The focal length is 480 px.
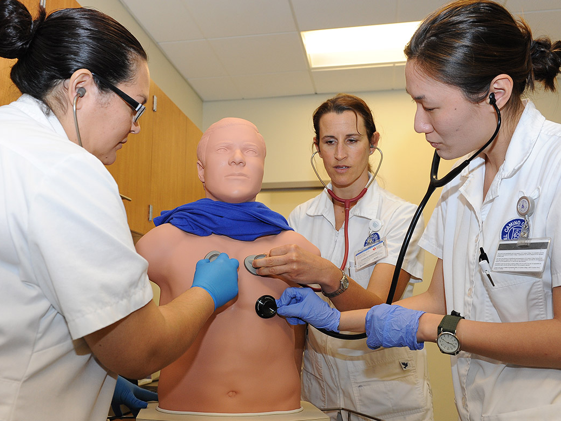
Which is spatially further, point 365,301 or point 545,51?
point 365,301

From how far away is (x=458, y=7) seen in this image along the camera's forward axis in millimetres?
1202

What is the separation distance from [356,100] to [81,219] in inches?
61.0

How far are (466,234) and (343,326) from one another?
0.42 m

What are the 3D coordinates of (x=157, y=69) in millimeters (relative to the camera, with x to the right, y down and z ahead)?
(-873, -997, 3400)

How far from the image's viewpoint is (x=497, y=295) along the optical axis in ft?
3.83

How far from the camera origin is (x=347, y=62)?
3.71 metres

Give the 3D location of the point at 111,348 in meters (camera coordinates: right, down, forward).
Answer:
(-0.29, 0.24, 0.82)

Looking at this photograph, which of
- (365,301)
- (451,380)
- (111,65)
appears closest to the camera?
(111,65)

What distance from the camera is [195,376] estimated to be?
124 cm

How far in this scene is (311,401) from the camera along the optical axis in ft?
6.52

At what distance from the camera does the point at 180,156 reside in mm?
3096

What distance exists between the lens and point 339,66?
3744 millimetres

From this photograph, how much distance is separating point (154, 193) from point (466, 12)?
196cm

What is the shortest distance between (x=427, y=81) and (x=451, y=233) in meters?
0.47

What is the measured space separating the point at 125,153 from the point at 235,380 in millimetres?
1450

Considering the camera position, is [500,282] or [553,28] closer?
[500,282]

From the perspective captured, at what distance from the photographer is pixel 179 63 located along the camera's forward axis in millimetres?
3683

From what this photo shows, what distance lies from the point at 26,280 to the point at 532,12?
3.34m

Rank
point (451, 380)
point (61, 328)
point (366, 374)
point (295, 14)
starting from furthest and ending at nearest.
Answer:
1. point (451, 380)
2. point (295, 14)
3. point (366, 374)
4. point (61, 328)

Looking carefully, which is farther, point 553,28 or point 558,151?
point 553,28

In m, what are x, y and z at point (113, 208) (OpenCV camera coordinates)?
(-0.28, 0.00, 0.81)

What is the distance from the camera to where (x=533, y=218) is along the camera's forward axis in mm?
1113
